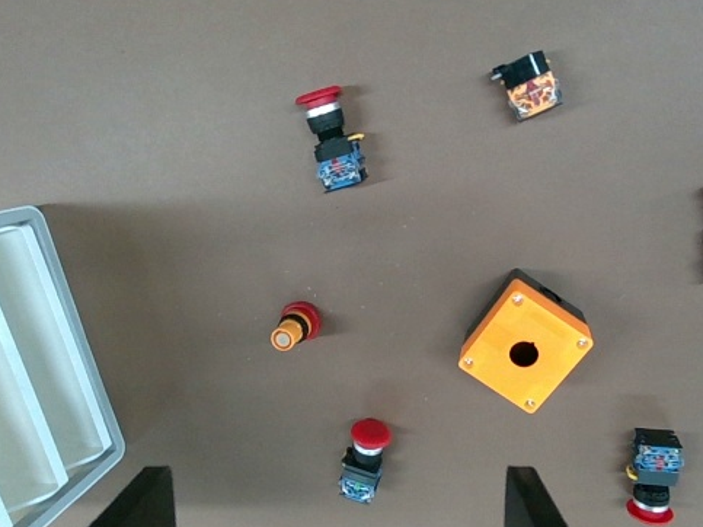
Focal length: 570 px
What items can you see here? There are push-button switch parts, a yellow-orange box with a round hole, a pale divided tray and two dark gripper fingers.
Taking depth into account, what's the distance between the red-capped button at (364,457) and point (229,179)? approx. 28.3 centimeters
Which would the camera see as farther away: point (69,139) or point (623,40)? point (69,139)
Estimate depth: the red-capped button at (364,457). approx. 52.1 centimeters
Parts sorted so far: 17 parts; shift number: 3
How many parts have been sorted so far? 17 parts
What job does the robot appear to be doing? It seems to be picking up or sorting loose push-button parts, perhaps into the tray or for assembly.
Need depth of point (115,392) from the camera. approx. 61.8 centimeters
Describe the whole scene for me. Several push-button parts, some with red caps, are scattered over a plain grey-brown surface along with a yellow-orange box that has a round hole in it. A pale divided tray is partly in view on the left. Two dark gripper fingers show at the bottom edge.
